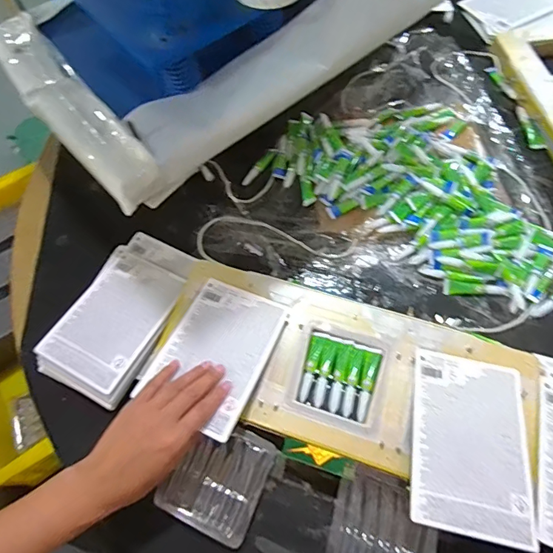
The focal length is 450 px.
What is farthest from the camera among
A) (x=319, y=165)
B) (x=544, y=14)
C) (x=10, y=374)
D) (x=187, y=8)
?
(x=10, y=374)

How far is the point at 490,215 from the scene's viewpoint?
617 millimetres

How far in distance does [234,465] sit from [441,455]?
21.9cm

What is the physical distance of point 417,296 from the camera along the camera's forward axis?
0.602 m

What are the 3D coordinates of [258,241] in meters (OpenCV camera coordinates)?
(-0.026, -0.054, 0.641)

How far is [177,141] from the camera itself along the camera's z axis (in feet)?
1.717

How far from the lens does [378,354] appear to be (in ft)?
1.762

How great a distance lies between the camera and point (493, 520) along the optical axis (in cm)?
45.8

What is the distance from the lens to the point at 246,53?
21.77 inches

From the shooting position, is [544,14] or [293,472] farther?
[544,14]

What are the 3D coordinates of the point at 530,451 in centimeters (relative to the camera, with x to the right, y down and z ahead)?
(26.2, 17.6, 49.1)

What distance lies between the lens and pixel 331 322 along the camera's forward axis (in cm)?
55.5

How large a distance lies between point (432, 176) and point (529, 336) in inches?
9.49

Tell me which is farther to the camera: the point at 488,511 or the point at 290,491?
the point at 290,491

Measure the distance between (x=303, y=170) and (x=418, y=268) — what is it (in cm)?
22.1

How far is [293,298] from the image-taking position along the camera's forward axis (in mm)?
561

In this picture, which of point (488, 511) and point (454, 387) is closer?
point (488, 511)

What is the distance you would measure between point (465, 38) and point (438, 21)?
0.061 metres

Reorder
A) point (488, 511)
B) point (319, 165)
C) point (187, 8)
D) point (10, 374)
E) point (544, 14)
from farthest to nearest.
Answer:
point (10, 374) > point (544, 14) > point (319, 165) > point (187, 8) > point (488, 511)

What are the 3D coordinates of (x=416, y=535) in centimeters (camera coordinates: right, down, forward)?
(14.4, 26.0, 49.9)

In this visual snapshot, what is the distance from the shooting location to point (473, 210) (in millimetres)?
619

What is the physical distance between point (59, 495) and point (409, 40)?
33.28 inches

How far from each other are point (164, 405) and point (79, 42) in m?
0.527
